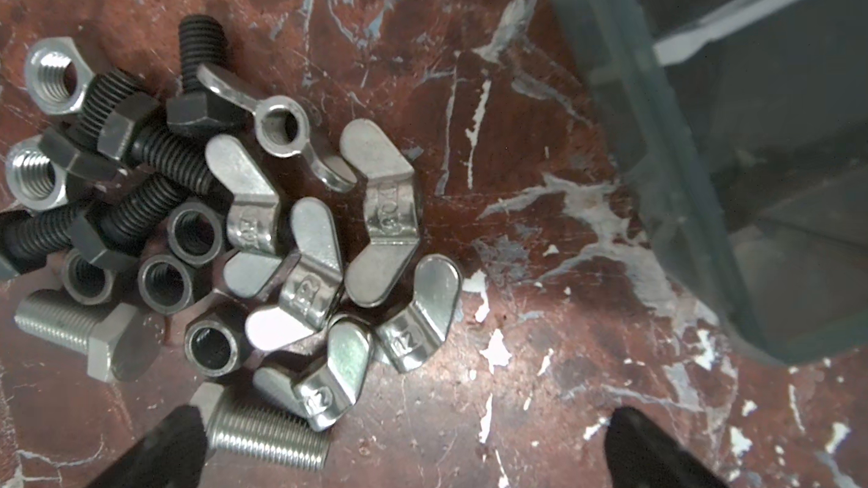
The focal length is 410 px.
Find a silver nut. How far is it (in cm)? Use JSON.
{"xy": [63, 63], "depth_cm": 14.5}
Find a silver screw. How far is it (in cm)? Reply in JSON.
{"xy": [250, 429], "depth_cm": 14.5}
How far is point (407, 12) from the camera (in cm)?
13.1
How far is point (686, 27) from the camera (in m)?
0.119
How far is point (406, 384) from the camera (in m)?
0.150
